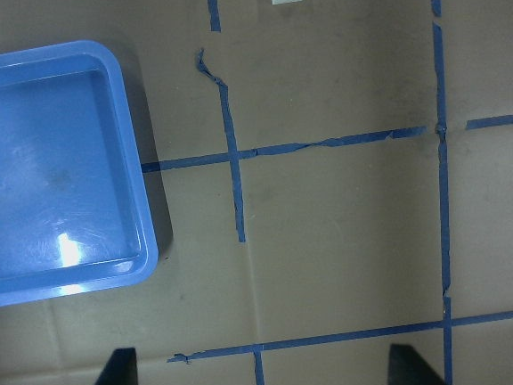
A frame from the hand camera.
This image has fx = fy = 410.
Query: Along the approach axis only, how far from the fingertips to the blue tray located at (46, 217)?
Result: Roughly 0.323 m ahead of the tips.
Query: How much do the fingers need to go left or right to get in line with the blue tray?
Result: About 0.225 m left.
